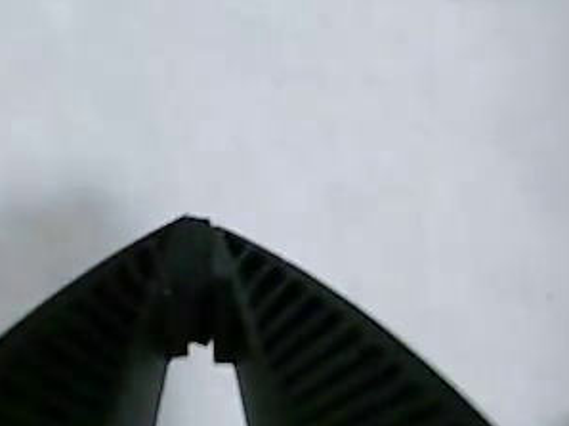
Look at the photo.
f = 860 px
(1) Figure out the depth difference between the surface at column 424, row 264 and the closer surface at column 329, row 360
(in inches)
Solution: 1.9
(2) Less than 9.4 inches between the lens and the surface at column 308, row 180?
Solution: yes
(3) What distance is there between the surface at column 424, row 264 and the surface at column 484, row 386 (inches)?
Solution: 0.9
(4) distance from camera to the surface at column 189, row 325 (inches)?
Solution: 4.8
(5) Find the depth of the surface at column 484, row 386. (in inches)
Solution: 5.8
(6) How far into the scene is the surface at column 231, row 404, counting from the camera (inches)?
Solution: 5.8
(7) depth of the surface at column 174, row 27
(in inches)
Solution: 6.1
